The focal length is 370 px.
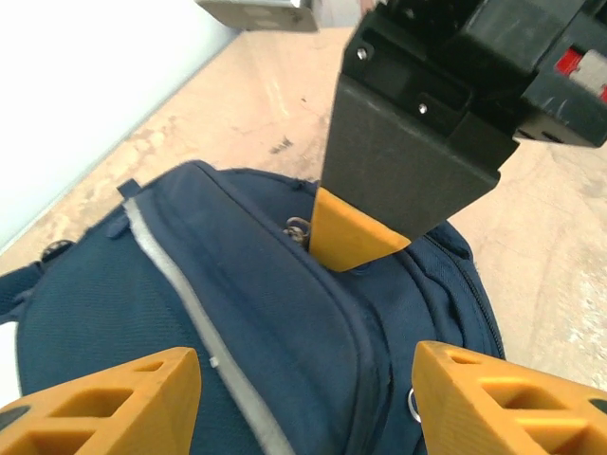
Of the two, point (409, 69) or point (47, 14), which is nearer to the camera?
point (409, 69)

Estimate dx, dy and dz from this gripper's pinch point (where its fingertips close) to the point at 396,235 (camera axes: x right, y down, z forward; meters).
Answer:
(0.029, -0.032, 0.026)

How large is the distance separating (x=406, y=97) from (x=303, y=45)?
1.939ft

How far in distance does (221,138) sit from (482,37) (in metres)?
0.446

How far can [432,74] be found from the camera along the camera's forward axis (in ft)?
0.310

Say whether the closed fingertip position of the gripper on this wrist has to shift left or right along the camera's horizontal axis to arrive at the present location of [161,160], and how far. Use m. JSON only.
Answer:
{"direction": "left", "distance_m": 0.187}

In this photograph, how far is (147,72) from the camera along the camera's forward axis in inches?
26.09

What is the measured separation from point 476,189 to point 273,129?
403 mm

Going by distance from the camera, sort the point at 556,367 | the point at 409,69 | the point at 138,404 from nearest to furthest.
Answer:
the point at 138,404
the point at 409,69
the point at 556,367

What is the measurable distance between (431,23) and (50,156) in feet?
2.030

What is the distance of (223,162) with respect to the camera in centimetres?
45.9

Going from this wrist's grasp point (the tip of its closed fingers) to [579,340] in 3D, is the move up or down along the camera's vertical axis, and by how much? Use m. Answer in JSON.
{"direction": "down", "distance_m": 0.037}

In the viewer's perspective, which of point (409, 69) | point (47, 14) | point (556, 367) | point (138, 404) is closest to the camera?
point (138, 404)

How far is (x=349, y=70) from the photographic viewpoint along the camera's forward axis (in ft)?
0.330

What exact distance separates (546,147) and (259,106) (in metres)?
0.355

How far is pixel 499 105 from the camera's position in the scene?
0.092 m

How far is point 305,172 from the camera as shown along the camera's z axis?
40.7cm

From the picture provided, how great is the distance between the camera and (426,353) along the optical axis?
0.276ft

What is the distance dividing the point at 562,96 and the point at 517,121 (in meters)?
0.013

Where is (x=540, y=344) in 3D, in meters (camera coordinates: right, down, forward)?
(0.155, 0.075, 0.237)

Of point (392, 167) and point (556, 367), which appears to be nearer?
point (392, 167)

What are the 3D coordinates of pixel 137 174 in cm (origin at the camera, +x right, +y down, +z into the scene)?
(-21.4, -6.9, 48.8)

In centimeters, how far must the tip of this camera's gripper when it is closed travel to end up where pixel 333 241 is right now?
5.2

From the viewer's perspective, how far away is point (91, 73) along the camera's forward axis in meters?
0.579

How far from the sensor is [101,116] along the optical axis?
60.8cm

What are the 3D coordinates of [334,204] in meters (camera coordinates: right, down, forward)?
(0.011, -0.008, 0.121)

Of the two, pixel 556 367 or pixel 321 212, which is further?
pixel 556 367
